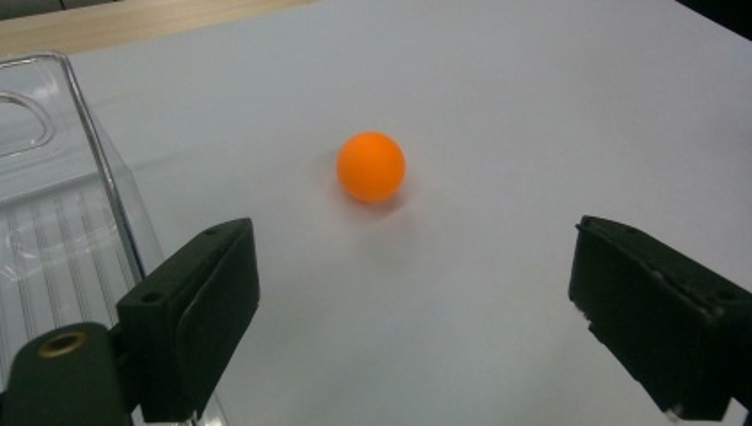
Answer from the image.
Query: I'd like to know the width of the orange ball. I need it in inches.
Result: 1.5
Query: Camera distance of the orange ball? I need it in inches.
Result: 8.2
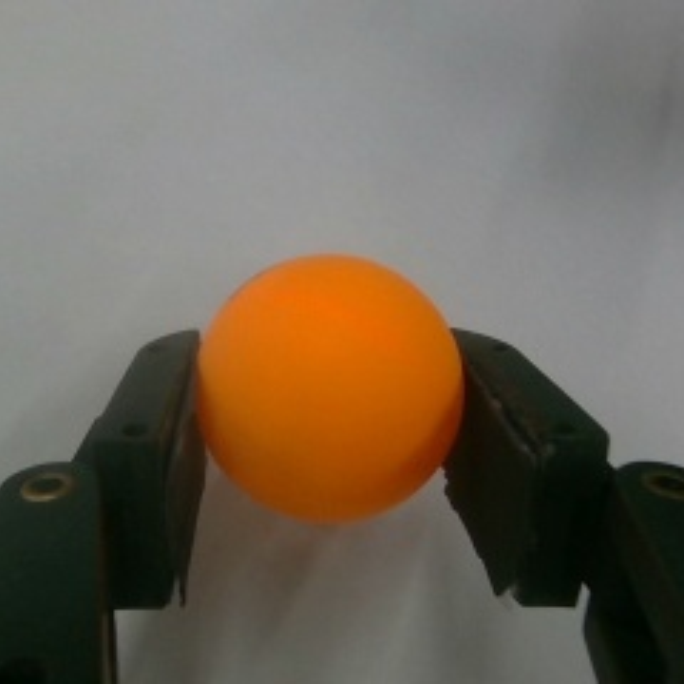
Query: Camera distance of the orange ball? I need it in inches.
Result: 2.7
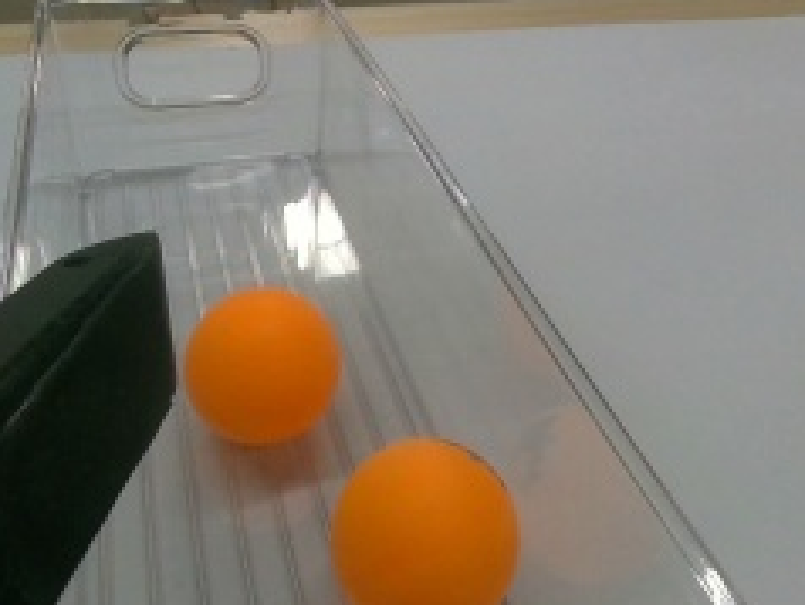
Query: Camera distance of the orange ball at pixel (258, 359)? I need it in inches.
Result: 7.0
